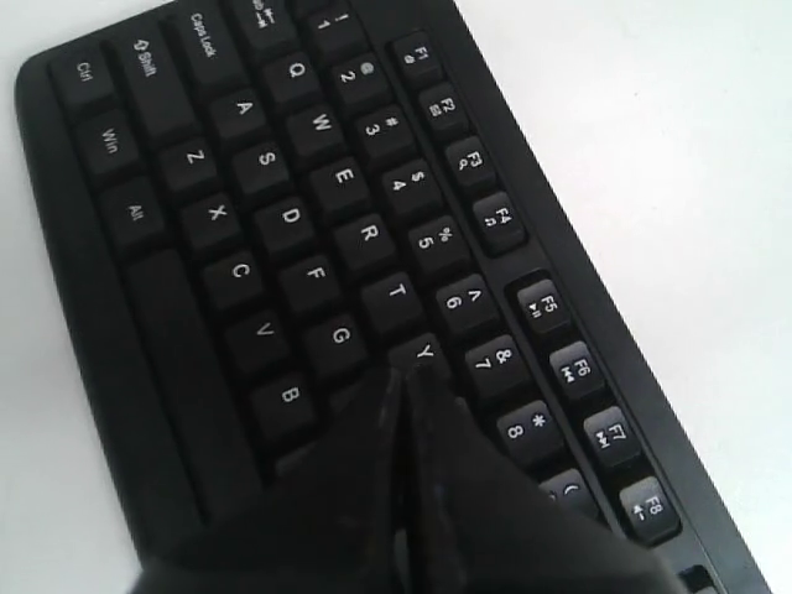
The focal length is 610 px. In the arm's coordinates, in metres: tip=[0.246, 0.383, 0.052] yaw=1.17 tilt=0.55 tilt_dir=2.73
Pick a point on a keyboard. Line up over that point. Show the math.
Keyboard: pixel (295, 197)
Going straight down, the gripper lands at: (396, 429)
Gap right in the picture: about -0.031 m
Gap up in the picture: about 0.065 m
Picture right, in the arm's axes = (cos(yaw), sin(yaw)) = (cos(1.17), sin(1.17)) = (0.390, 0.921)
Picture up, in the arm's axes = (-sin(yaw), cos(yaw)) = (-0.921, 0.390)
Move = gap right * picture right + gap up * picture up = -0.031 * (0.390, 0.921) + 0.065 * (-0.921, 0.390) = (-0.072, -0.003) m
New position = tip + move = (0.246, 0.383) + (-0.072, -0.003) = (0.174, 0.380) m
Length of the move = sqrt((-0.072)^2 + (-0.003)^2) = 0.072 m
Lined up before the move (within 0.02 m)? 0.072 >= 0.02, so no
